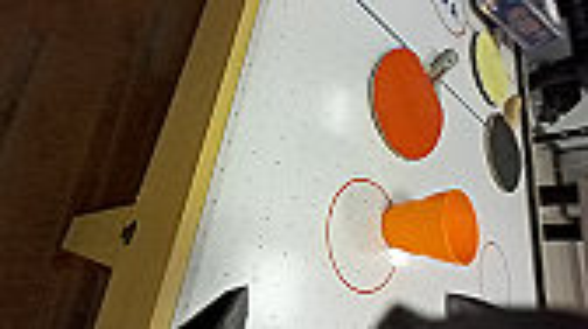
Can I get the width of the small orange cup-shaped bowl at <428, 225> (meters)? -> It's about 0.056 meters across.
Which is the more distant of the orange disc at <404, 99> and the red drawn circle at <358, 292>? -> The orange disc is the farther one.
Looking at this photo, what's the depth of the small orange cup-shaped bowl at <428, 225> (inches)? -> 12.6 inches or so.
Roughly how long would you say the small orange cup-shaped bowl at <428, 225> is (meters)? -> That's around 0.105 meters.
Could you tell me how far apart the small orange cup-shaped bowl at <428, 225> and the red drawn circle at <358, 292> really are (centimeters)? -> 10.1 centimeters or so.
